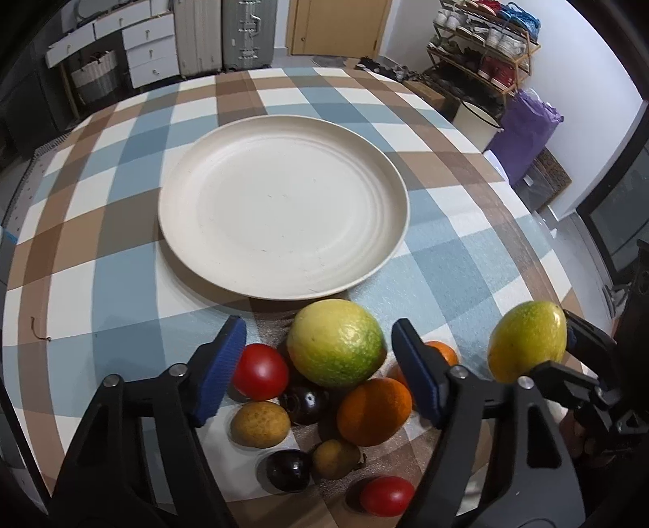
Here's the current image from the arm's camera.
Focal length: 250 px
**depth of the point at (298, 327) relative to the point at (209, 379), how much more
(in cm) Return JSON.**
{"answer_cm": 5}

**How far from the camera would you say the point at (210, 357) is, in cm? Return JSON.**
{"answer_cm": 8}

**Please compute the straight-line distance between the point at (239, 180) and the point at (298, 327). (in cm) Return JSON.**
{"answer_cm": 14}

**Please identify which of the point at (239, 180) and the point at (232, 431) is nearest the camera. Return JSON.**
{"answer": "point at (232, 431)"}

